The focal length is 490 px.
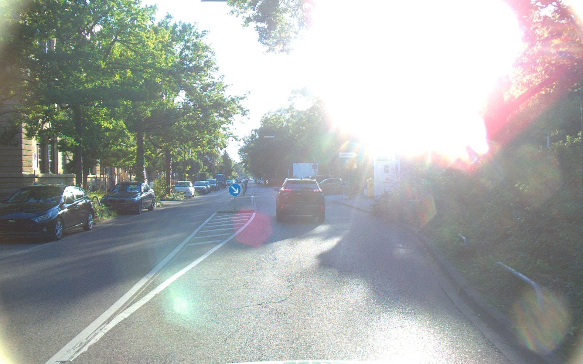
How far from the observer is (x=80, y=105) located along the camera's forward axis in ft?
53.1

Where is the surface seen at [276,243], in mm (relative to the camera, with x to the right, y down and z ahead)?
(-490, 1497, 12023)

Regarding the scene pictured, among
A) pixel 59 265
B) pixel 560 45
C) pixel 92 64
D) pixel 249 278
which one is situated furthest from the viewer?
pixel 92 64

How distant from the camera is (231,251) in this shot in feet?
34.1

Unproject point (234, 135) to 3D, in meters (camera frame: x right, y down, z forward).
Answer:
(-4.81, -3.26, 38.37)

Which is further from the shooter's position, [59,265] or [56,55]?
[56,55]

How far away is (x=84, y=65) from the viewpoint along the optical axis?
16.3 metres

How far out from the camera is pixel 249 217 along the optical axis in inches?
757

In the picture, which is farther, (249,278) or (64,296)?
(249,278)

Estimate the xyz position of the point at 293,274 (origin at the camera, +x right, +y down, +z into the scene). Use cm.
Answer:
(-5, 149, 801)

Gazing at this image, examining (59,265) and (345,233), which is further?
(345,233)

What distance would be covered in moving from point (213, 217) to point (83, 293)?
12.6 meters

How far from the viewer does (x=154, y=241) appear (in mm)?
12343

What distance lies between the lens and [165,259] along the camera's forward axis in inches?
373

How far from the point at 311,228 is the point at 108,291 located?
9217 millimetres

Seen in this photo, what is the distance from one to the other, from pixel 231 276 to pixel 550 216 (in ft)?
16.3

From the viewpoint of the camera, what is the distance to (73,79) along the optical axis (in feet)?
54.2

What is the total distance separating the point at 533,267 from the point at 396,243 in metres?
4.99

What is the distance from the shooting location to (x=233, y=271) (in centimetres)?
825

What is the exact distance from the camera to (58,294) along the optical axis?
6.76 m

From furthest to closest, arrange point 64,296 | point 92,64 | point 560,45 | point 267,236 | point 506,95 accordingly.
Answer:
point 92,64 → point 506,95 → point 267,236 → point 560,45 → point 64,296

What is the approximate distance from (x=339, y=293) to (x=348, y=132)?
136ft

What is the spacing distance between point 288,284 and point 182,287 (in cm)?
155
